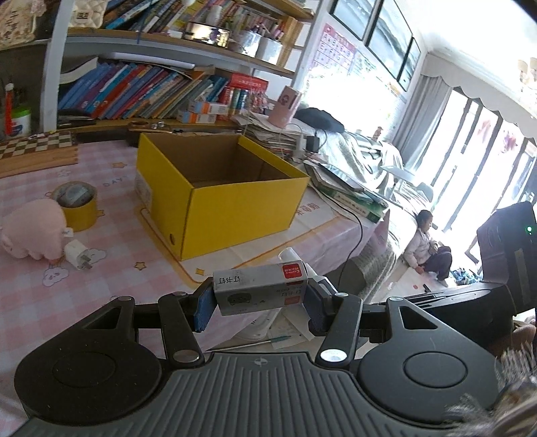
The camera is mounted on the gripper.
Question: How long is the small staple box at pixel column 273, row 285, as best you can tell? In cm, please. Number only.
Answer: 5.0

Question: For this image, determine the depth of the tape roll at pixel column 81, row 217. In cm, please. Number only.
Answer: 30.6

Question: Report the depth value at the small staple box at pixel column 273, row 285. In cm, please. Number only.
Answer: 13.1

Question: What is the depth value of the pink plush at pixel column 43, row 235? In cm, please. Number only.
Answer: 22.4

